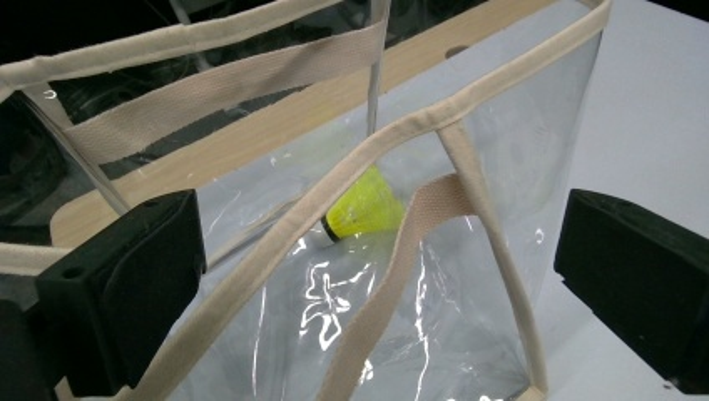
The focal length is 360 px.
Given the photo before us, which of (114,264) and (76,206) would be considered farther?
(76,206)

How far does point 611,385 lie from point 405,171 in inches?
9.14

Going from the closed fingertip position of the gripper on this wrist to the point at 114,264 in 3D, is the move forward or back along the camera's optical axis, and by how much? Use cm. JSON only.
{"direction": "back", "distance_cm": 5.3}

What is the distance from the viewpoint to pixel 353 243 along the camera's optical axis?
32.0 cm

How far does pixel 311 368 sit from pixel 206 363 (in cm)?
8.2

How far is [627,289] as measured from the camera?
74 millimetres

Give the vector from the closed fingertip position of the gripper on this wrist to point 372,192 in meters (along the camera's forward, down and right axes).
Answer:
(0.227, -0.015, 0.007)

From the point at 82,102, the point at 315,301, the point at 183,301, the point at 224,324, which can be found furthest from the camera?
the point at 82,102

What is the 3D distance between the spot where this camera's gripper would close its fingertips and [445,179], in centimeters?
6.2

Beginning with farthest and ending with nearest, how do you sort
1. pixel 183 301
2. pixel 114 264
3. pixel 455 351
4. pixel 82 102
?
pixel 82 102
pixel 455 351
pixel 183 301
pixel 114 264

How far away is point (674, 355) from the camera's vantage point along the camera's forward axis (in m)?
0.07

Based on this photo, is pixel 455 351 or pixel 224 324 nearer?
pixel 224 324

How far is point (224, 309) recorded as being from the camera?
0.11 metres

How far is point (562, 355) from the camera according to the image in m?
0.26

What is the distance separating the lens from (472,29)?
0.54m

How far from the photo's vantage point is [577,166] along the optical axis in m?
0.35

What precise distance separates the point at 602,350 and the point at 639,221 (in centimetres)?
24.3

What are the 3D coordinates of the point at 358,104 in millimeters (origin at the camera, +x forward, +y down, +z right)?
(455, -121, 5)

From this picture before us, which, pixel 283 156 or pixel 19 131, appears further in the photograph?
pixel 19 131

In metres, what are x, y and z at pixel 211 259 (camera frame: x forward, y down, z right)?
(0.327, 0.053, -0.129)

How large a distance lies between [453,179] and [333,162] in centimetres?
22.7

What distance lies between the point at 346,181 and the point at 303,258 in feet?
0.62

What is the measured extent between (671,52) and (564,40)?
16.84 inches

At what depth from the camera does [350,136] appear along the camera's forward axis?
39.8 cm

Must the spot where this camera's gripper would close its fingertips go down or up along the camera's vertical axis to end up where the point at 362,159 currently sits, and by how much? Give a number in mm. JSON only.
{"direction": "up", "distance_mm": 24}

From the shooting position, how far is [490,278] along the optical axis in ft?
0.97

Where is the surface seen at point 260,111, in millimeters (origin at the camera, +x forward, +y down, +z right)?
(462, -114, -121)
